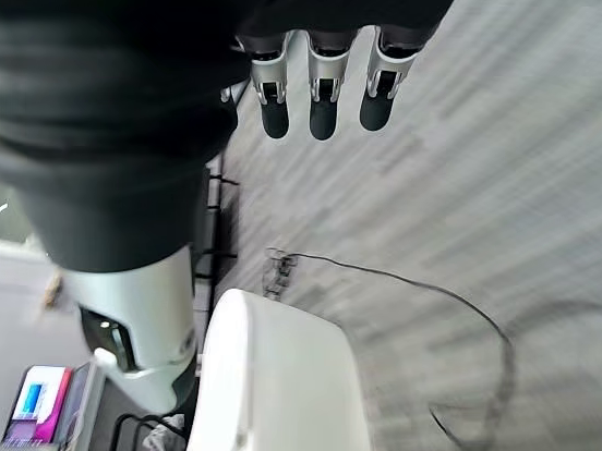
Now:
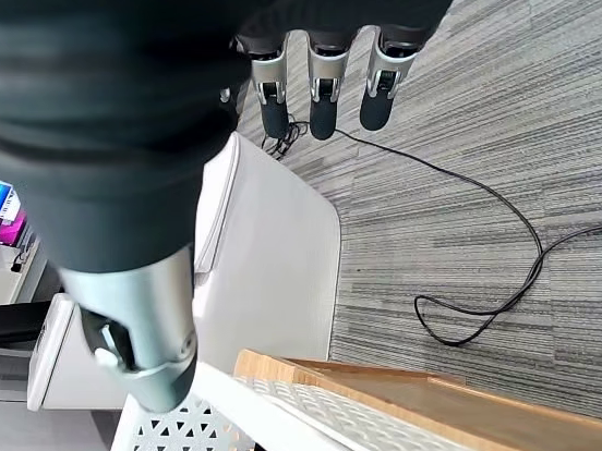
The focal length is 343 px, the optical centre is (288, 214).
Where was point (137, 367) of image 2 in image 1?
on the gripper
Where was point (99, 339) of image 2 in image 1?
on the gripper
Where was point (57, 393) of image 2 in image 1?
out of view
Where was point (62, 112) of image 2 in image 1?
on the gripper
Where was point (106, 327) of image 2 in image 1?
on the gripper
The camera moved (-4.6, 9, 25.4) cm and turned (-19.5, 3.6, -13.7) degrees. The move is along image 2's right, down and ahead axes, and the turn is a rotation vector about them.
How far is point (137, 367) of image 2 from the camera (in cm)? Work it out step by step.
Match in image 1: it moves with the camera, so can't triangulate
Depth ≈ 7.4 cm
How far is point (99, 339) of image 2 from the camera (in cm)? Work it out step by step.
Match in image 1: it moves with the camera, so can't triangulate
Depth ≈ 6.9 cm
